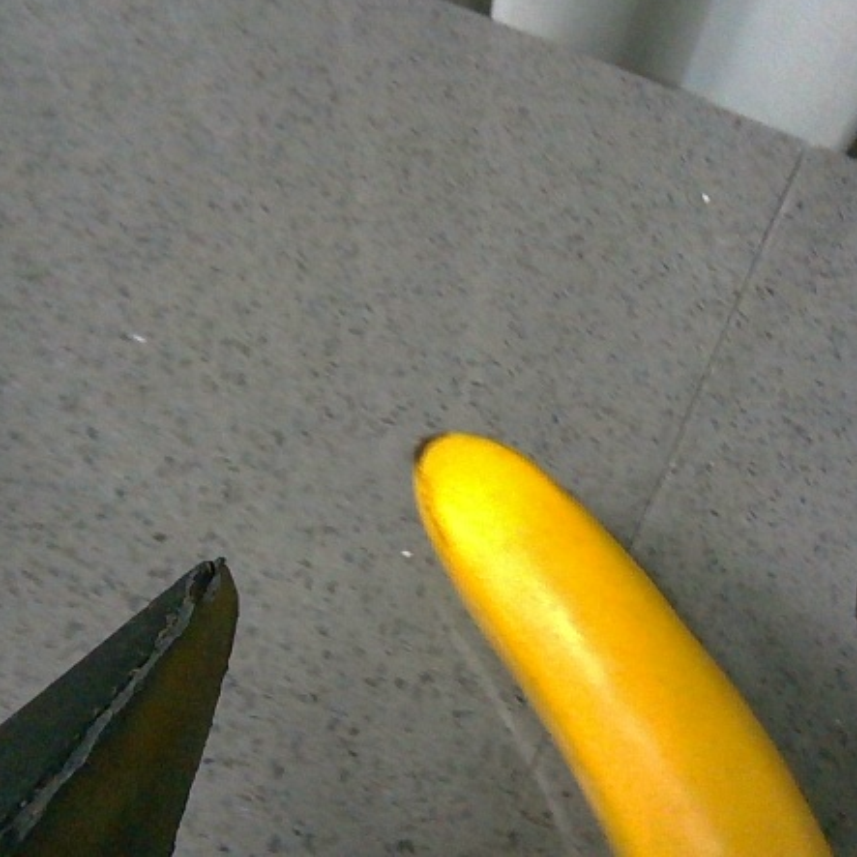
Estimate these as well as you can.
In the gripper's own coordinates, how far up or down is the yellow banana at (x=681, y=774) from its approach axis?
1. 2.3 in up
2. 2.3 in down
2.
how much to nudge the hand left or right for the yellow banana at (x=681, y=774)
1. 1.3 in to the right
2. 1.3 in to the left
1.
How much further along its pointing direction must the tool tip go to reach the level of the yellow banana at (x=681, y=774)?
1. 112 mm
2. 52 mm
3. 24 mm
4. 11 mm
4.
